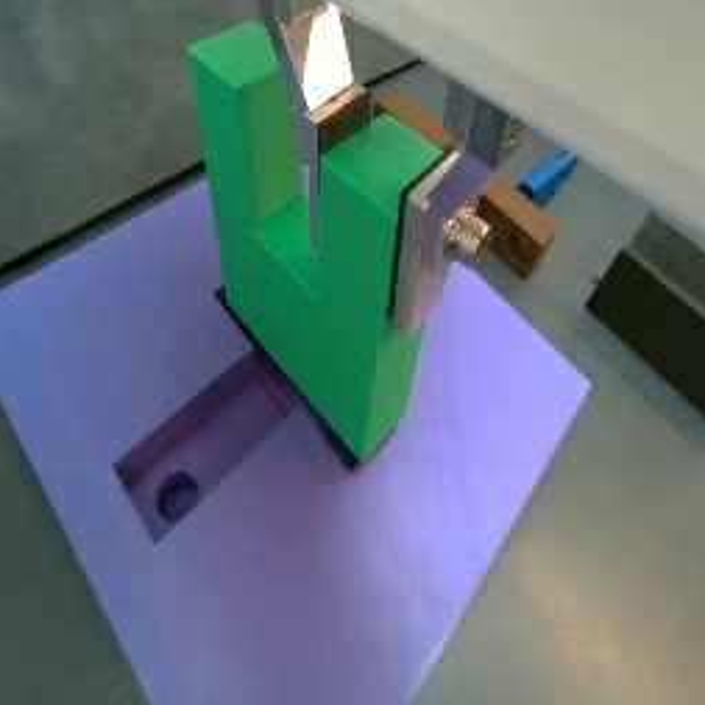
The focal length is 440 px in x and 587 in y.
The z-distance from the camera to the large flat purple-blue board near <458, 525> is 19 centimeters.
From where the picture was taken, the spot at <207, 118> is about 17 centimeters away.
For the spot at <377, 324> versus the spot at <589, 118>, closer to the camera is the spot at <589, 118>.
The segment joining the spot at <285, 614> and the large flat purple-blue board near <458, 525> has a length of 8 centimeters.
Looking at the spot at <541, 59> and the spot at <335, 603>, what sits nearer the lens is the spot at <541, 59>.
The depth of the spot at <285, 614> is 17 centimeters.
From where the picture was taken, the spot at <358, 681> is about 16 centimeters away.
